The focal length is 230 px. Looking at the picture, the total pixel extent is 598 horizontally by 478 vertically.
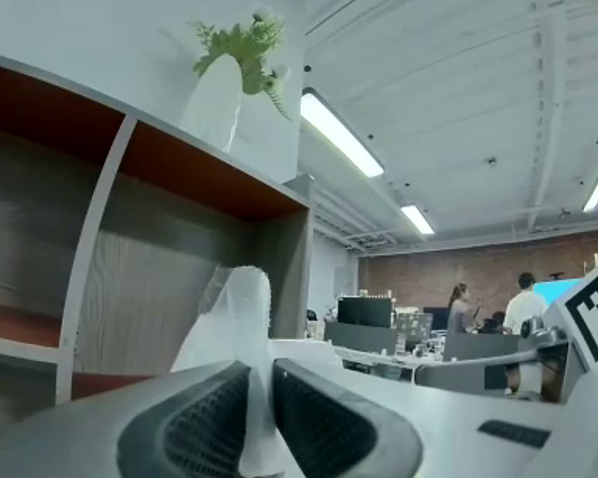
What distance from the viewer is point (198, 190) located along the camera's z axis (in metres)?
0.298

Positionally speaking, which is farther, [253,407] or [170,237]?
[170,237]

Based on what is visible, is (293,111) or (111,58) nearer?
(111,58)

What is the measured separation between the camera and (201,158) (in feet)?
0.752

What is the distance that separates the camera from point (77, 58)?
0.659 ft

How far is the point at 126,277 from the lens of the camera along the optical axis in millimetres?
246

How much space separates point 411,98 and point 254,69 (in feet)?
6.690

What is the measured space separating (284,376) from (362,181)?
328.3 centimetres

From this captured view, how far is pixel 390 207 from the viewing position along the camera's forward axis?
3739 millimetres

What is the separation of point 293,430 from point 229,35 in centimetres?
47.6

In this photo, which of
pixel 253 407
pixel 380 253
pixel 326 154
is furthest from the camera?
pixel 380 253

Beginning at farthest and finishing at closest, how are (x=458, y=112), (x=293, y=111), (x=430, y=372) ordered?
(x=458, y=112)
(x=293, y=111)
(x=430, y=372)

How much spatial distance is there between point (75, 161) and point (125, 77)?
165 millimetres

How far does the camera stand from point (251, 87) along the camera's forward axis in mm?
348

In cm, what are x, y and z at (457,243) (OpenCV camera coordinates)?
(309.9, 7.2, 428.9)

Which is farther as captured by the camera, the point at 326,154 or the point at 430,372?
the point at 326,154

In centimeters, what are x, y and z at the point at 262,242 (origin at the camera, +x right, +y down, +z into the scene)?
(-6.0, 0.5, 38.2)

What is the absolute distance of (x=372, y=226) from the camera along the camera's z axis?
4.440 meters

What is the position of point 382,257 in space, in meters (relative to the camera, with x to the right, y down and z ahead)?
(1.804, 0.394, 5.033)

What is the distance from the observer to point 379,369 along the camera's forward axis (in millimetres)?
2315

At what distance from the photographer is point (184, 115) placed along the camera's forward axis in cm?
25.6

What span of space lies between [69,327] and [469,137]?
2997 millimetres

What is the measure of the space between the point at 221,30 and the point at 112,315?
1.499ft
